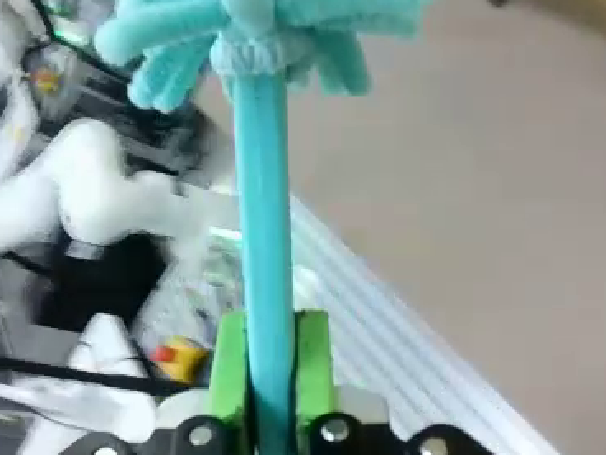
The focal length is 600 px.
Question: Distance, the spot at pixel (65,318) to the spot at pixel (310,271)?
1) 1.12 metres 2) 1.80 metres
Answer: 2

Question: Which is nearer to the camera, would you say: the spot at pixel (512,365) or the spot at pixel (129,142)?
1) the spot at pixel (512,365) 2) the spot at pixel (129,142)
Answer: 1

Question: What's the distance between the spot at pixel (50,318) and the spot at pixel (512,365)?
1) 6.15 metres 2) 2.29 metres 3) 3.75 metres
Answer: 2

Question: How far from the camera would you say the spot at pixel (56,68) is?
1) 3.30 metres 2) 2.26 metres 3) 7.05 metres 4) 4.82 metres
Answer: 2

